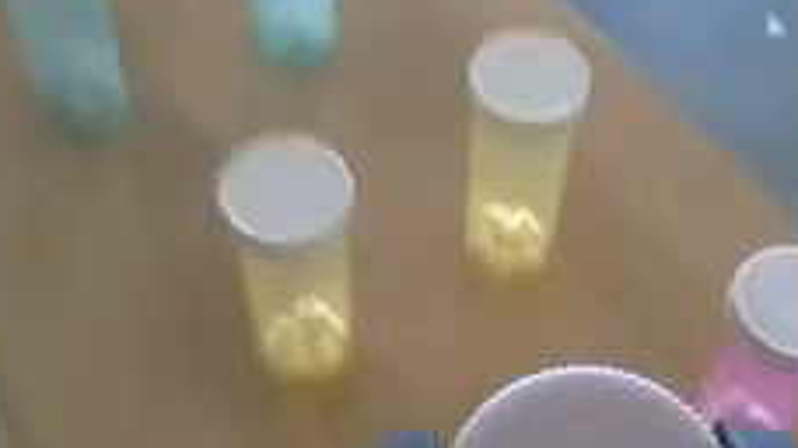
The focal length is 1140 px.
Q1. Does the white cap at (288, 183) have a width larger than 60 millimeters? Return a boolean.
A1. False

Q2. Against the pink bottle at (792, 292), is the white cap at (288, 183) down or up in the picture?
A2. Up

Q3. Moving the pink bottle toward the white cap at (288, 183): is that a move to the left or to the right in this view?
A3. Left

